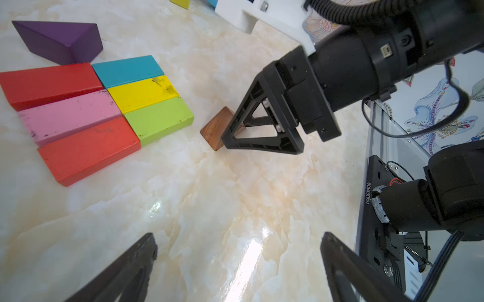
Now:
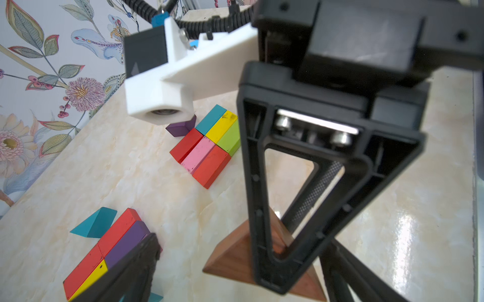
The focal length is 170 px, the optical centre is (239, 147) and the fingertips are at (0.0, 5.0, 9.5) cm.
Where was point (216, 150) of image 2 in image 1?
[118, 124]
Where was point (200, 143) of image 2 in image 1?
[90, 96]
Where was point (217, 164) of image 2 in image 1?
[109, 152]
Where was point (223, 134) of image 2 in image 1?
[144, 106]
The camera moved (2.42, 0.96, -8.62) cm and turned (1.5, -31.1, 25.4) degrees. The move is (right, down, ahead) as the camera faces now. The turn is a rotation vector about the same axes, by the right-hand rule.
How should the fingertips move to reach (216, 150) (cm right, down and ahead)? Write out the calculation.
In image 1: (118, 124)
Lens distortion: small, but non-square pixels can throw off triangulation
Estimated depth ~ 27.5 cm
Right of the camera = (x - centre x) * depth / focal length = (216 - 239) * 27.5 / 170 = -3.7 cm
Down from the camera = (y - centre y) * depth / focal length = (150 - 147) * 27.5 / 170 = 0.5 cm
From the fingertips = (right, down, depth) - fingertips = (-3.7, 0.5, 27.5) - (0.0, 5.0, 9.5) = (-3.7, -4.5, 18.0) cm
If I closed now, would that point be between the fingertips? no
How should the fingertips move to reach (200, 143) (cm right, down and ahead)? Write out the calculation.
In image 1: (90, 96)
Lens distortion: small
With the camera's turn undone = (90, 96) rotated by (-1.5, 31.1, -25.4) degrees = (203, 147)
Parallax in y = 147 - 143 = 4 px, too small to triangulate
Estimated depth ~ 29.1 cm
Right of the camera = (x - centre x) * depth / focal length = (200 - 239) * 29.1 / 170 = -6.7 cm
Down from the camera = (y - centre y) * depth / focal length = (143 - 147) * 29.1 / 170 = -0.7 cm
From the fingertips = (right, down, depth) - fingertips = (-6.7, -0.7, 29.1) - (0.0, 5.0, 9.5) = (-6.7, -5.7, 19.6) cm
If I closed now, would that point be between the fingertips? no
